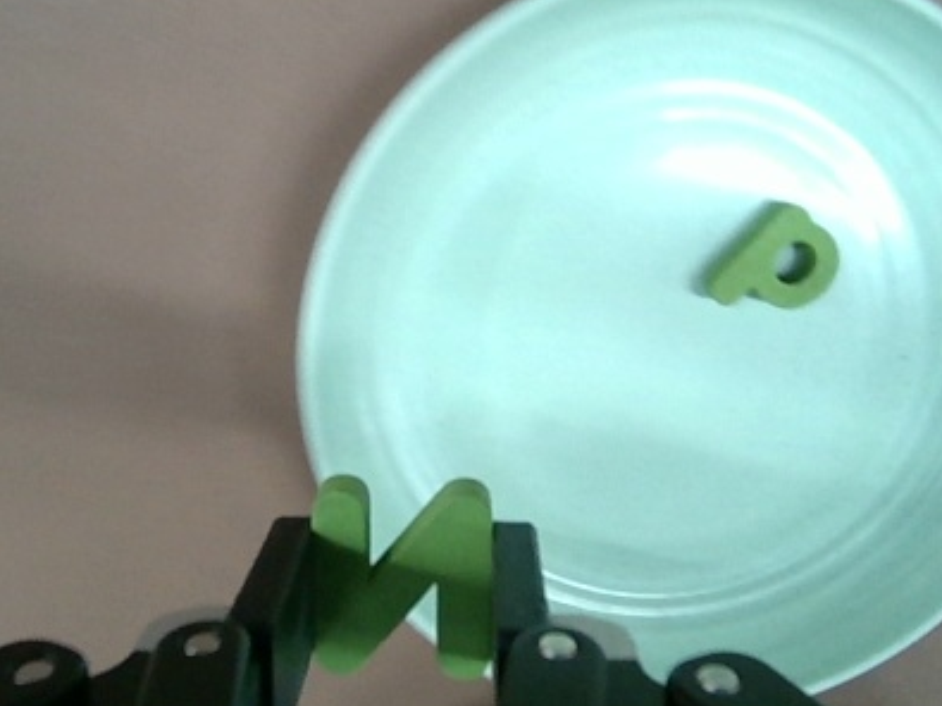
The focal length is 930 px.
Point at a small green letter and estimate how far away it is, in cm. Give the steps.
Location: (783, 258)
Edge pixels: (739, 237), (810, 301)
Span in pixels = √((810 - 739)² + (301 - 237)²) = 96 px
Real span ≈ 2.5 cm
Depth = focal length × real span / span in pixels = 930 × 2.5 / 96 = 24.2 cm
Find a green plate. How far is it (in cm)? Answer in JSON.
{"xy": [778, 485], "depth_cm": 25.7}
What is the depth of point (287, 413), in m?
0.250
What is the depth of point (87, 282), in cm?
23.9
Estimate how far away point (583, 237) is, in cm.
24.0
